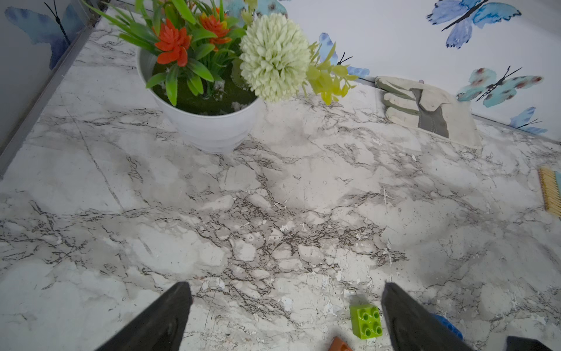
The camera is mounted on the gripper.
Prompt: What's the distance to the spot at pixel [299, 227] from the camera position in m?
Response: 0.293 meters.

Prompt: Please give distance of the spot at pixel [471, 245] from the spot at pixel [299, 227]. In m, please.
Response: 0.323 meters.

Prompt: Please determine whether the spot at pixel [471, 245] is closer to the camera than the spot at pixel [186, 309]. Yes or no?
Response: No.

